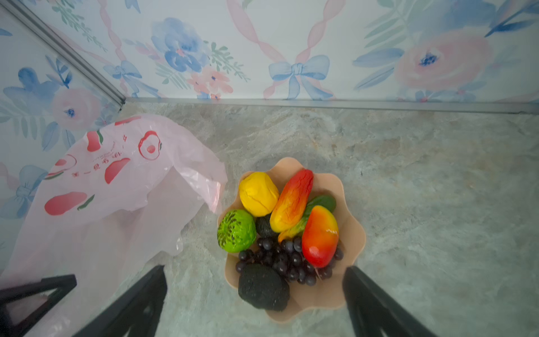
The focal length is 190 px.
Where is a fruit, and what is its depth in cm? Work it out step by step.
Location: (291, 201)
Opposite edges: (278, 232), (308, 169)
Size in pixels = √((308 - 278)² + (232 - 169)²) = 70 px
True size ≈ 12.2 cm
Distance from the camera = focal length · true size / size in pixels = 190 · 12.2 / 70 = 33.1 cm
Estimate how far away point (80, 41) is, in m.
0.549
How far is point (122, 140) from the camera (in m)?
0.395
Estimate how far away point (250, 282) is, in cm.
29.1
